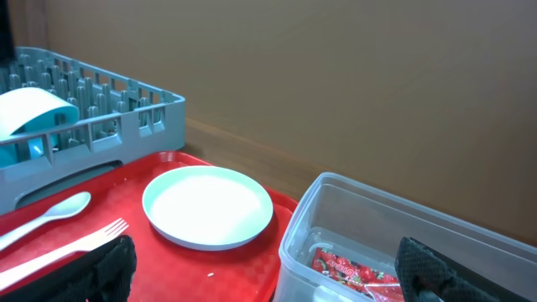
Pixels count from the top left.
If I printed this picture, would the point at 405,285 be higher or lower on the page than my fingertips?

Lower

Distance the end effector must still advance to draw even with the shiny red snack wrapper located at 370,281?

6.1 in

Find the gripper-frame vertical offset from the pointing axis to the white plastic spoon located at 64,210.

Down: 5.3 in

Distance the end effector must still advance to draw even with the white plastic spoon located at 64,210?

7.8 in

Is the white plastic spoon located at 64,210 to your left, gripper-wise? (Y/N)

Y

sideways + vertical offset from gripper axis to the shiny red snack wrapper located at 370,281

Right: 4.8 in; down: 8.0 in

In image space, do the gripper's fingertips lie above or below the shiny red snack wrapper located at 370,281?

Above

